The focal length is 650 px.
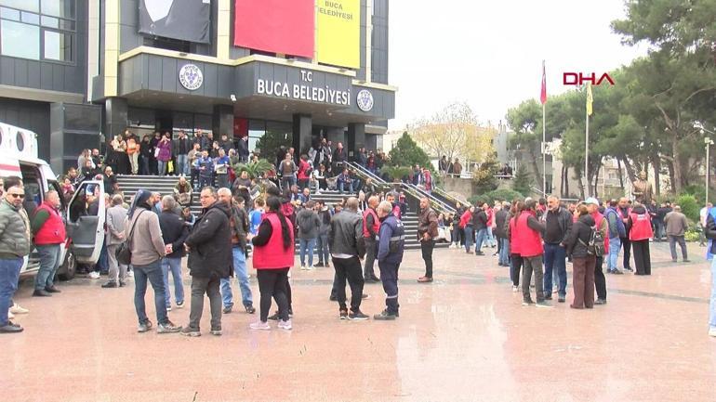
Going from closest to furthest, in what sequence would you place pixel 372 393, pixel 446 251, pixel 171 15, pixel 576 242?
pixel 372 393, pixel 576 242, pixel 446 251, pixel 171 15

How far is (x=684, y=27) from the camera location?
3356 cm

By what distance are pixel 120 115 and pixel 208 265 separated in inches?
791

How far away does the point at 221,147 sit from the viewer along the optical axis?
24.0 metres

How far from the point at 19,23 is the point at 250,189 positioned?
13667mm

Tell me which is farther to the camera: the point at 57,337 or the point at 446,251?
the point at 446,251

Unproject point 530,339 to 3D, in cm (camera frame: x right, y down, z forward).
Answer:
(205, 165, 777)

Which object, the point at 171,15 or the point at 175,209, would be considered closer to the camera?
the point at 175,209

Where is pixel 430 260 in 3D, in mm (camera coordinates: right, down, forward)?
(1421, 1173, 12875)

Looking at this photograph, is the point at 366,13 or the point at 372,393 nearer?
the point at 372,393

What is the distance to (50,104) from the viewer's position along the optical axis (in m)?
26.3

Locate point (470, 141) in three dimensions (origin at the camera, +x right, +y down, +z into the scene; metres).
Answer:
(8.77, -4.66, 51.09)

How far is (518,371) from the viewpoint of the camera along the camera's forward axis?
6273mm

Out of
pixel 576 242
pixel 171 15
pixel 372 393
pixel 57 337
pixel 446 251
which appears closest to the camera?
pixel 372 393

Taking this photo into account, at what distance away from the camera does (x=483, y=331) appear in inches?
323

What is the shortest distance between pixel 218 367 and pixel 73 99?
23.4 m

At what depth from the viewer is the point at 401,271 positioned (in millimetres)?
14898

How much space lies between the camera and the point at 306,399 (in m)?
5.31

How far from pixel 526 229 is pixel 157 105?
21361 mm

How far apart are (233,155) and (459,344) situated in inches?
644

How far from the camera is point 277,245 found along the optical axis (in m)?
7.98

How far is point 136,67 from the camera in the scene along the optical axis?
79.4 ft

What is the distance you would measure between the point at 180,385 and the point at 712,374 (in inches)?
196
